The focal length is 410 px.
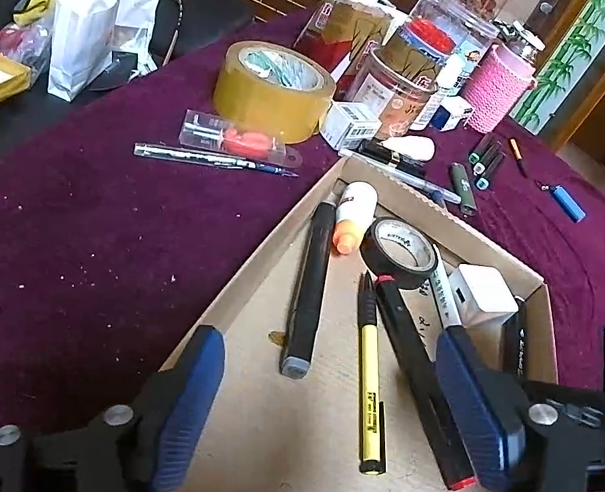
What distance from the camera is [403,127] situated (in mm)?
412

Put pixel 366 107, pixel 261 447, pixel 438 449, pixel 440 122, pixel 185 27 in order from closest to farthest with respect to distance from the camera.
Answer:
pixel 261 447 → pixel 438 449 → pixel 366 107 → pixel 440 122 → pixel 185 27

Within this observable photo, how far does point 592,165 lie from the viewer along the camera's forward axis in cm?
396.2

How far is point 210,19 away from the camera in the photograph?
103.6cm

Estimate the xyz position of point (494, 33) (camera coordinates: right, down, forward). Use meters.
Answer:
(0.267, -0.298, 0.475)

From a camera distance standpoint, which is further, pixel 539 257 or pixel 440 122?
pixel 440 122

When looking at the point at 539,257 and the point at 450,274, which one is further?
the point at 539,257

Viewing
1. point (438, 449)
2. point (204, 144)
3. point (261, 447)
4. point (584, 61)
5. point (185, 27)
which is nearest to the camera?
point (261, 447)

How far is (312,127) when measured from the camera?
0.37m

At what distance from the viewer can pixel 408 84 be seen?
1.221ft

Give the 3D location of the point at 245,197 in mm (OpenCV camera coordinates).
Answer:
(-42, -35, 295)

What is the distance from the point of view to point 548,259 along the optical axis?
42.6 centimetres

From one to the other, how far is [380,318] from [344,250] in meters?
0.05

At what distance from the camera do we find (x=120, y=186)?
25.3 cm

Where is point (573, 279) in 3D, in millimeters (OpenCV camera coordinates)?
(331, 46, 424)

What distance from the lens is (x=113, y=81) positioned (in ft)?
2.75

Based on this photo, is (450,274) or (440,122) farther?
(440,122)

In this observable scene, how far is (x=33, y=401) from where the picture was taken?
0.492ft

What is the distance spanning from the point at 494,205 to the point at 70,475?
486 millimetres

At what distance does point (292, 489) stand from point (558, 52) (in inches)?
61.38

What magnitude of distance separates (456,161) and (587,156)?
16.335ft

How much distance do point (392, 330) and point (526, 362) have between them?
116mm
